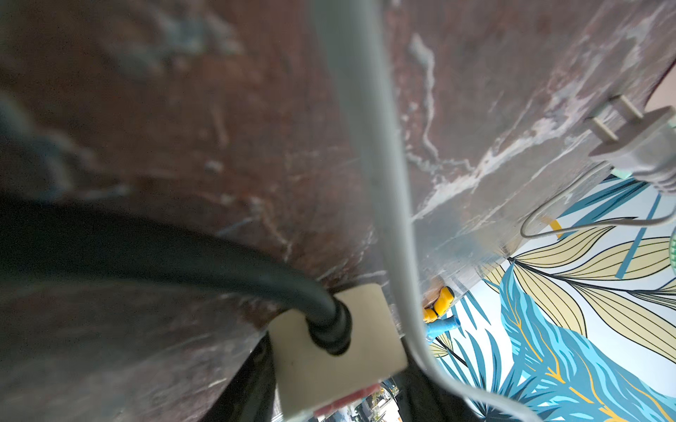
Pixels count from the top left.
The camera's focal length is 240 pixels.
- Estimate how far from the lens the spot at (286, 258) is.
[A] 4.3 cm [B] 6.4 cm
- B
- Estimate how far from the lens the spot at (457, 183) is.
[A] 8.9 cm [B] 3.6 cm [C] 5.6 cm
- A
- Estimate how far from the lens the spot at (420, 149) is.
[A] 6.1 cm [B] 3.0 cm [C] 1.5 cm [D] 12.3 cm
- A
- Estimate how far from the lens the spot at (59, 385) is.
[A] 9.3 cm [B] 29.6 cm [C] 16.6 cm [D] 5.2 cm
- D
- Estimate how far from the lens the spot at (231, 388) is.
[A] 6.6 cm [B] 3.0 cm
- A
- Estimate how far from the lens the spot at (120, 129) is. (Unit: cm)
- 2.7 cm
